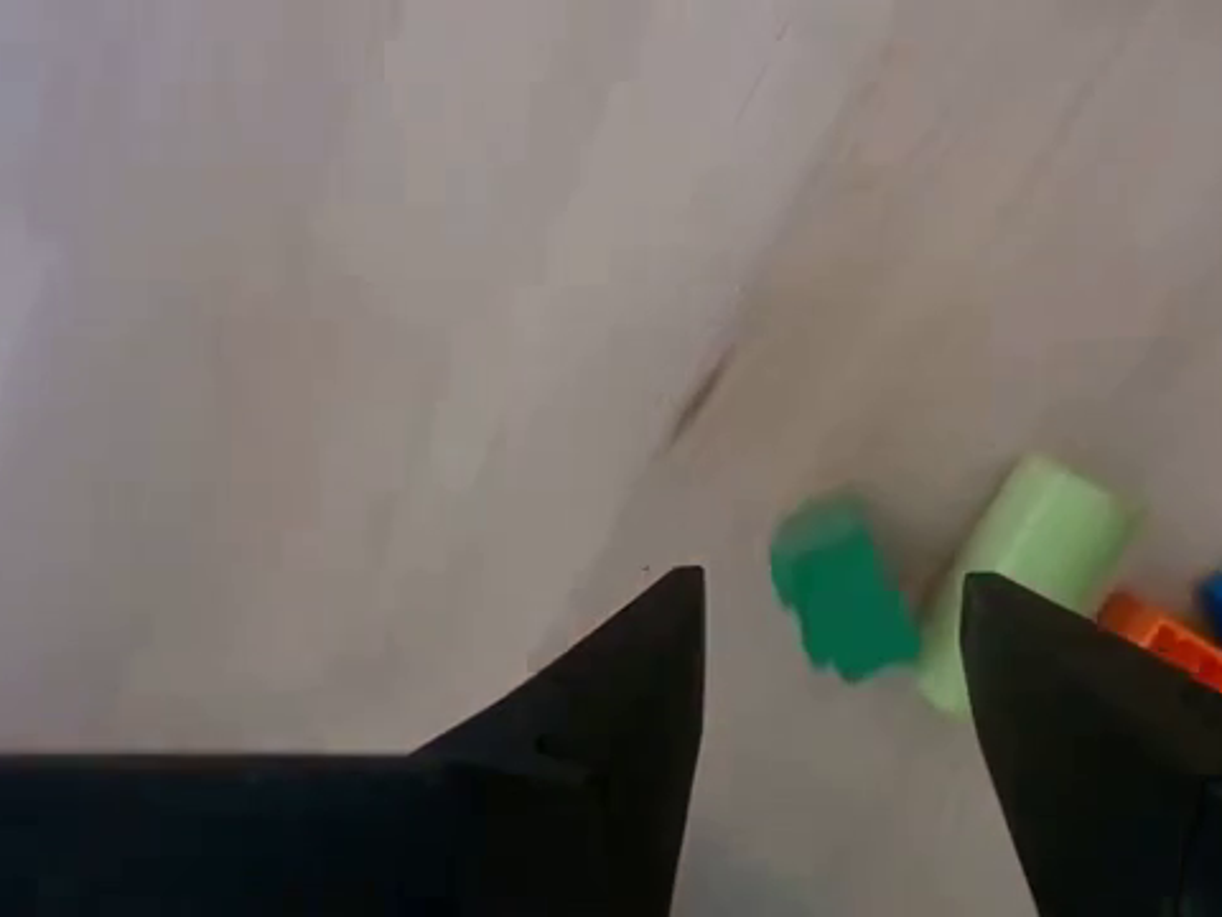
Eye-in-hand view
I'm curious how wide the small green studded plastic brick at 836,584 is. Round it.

Best guess: 2 cm.

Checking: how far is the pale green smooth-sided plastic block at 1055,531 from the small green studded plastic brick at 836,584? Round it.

About 5 cm, straight-line.

